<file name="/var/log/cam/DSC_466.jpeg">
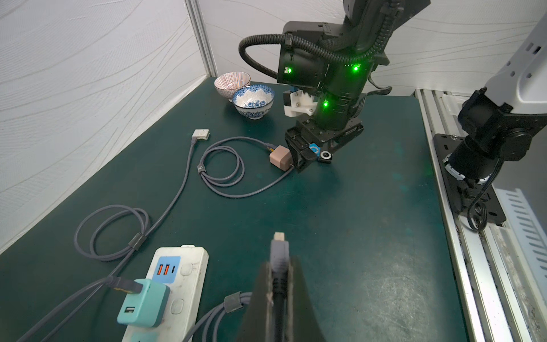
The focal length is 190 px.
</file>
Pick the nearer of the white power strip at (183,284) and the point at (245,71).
the white power strip at (183,284)

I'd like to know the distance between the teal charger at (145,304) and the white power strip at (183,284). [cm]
about 5.3 centimetres

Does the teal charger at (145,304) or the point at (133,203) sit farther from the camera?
the point at (133,203)

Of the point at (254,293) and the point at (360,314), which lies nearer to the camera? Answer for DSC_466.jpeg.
the point at (254,293)

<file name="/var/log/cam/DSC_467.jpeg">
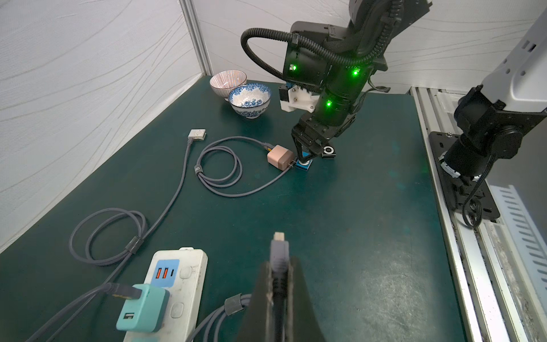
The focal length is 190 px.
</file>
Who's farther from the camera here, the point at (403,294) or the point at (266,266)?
the point at (403,294)

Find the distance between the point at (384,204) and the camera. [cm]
about 34.9 centimetres

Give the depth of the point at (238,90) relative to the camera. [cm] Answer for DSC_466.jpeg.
about 55.2 centimetres

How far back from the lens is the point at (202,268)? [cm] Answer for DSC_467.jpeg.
about 28.8 centimetres

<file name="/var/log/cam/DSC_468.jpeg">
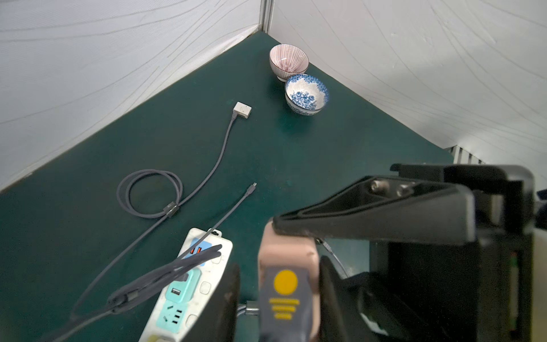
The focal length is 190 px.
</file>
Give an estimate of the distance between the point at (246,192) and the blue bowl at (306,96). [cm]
about 30.7 centimetres

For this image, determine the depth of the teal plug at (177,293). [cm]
about 25.5 centimetres

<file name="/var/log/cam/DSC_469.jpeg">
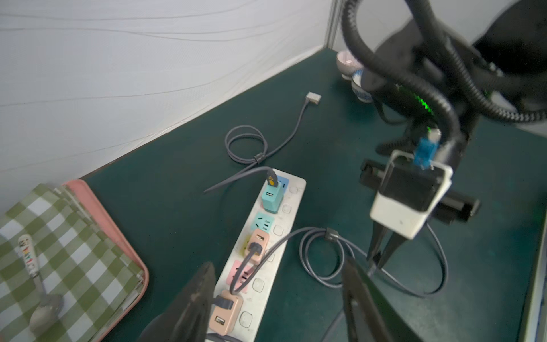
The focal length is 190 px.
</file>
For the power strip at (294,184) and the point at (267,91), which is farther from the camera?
the point at (267,91)

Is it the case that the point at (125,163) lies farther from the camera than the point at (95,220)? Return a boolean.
true

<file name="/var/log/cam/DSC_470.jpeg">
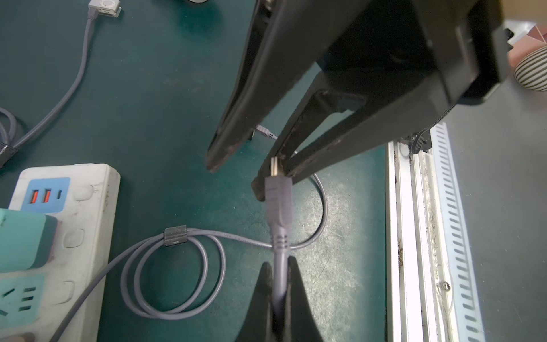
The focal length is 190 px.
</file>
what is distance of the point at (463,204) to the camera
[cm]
about 31.8 centimetres

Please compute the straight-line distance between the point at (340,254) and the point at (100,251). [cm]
about 26.7 centimetres

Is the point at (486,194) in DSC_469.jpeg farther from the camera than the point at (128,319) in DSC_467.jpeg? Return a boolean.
true

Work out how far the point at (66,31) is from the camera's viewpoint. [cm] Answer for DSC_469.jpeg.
about 31.6 centimetres

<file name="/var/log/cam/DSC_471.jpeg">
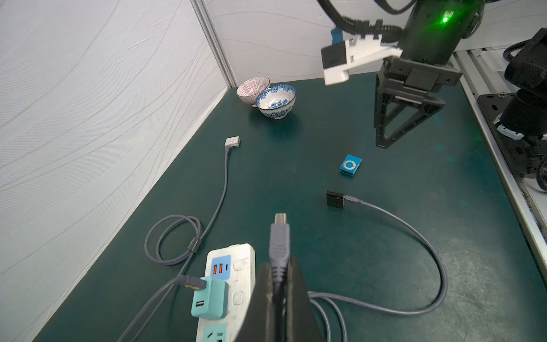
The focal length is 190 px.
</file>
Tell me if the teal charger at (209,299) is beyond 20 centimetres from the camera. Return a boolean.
true

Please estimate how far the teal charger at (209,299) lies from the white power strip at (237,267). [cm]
about 6.7 centimetres

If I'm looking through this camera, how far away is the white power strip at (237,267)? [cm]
about 29.9 centimetres

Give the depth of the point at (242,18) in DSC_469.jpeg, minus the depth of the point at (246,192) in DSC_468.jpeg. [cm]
10.7 centimetres

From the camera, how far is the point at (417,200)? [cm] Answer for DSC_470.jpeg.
about 30.6 centimetres

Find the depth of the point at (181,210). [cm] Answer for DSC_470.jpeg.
about 23.5 centimetres

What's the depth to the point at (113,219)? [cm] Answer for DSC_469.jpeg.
about 38.0 centimetres

